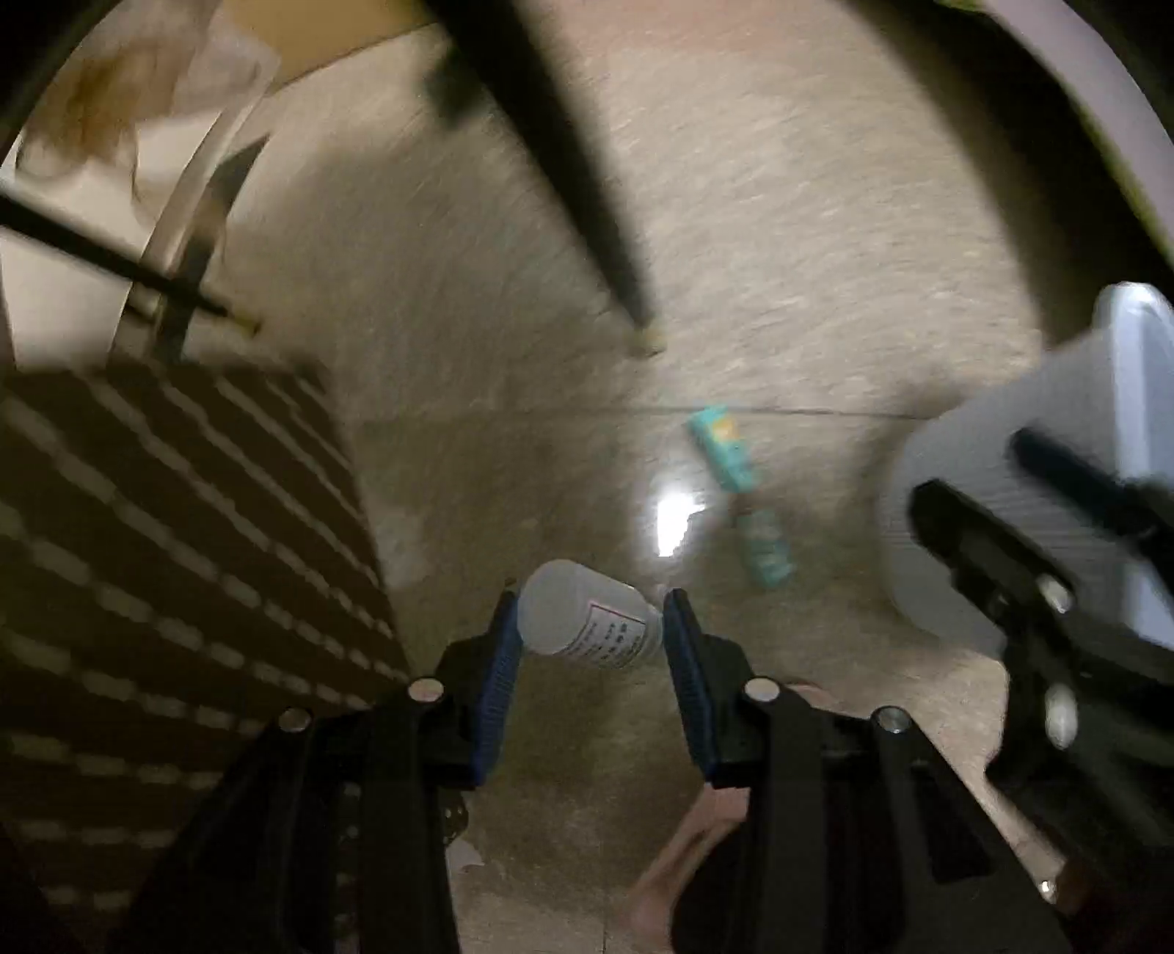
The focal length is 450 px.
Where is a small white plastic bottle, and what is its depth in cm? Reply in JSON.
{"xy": [580, 614], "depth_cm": 10.9}
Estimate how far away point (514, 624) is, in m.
0.11
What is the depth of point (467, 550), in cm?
35.9
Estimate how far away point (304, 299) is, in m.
0.40
